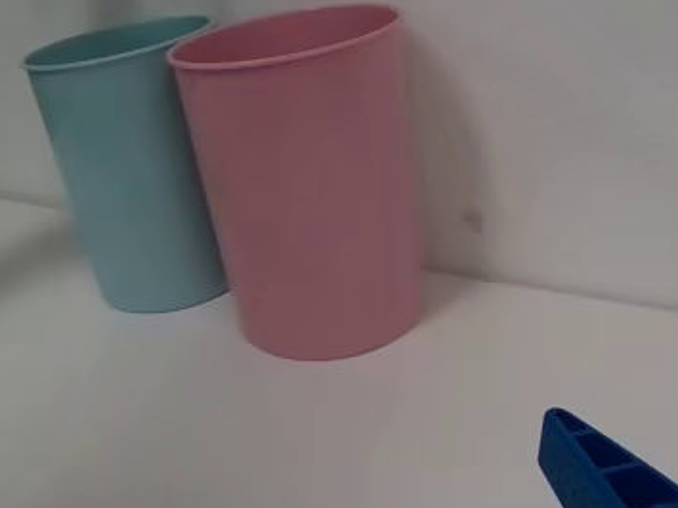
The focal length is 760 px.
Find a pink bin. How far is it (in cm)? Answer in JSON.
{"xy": [306, 159], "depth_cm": 46.4}
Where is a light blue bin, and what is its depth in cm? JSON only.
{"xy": [115, 121], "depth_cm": 56.0}
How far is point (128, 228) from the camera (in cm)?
60.9
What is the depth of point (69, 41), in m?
0.67
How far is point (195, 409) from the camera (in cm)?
51.7
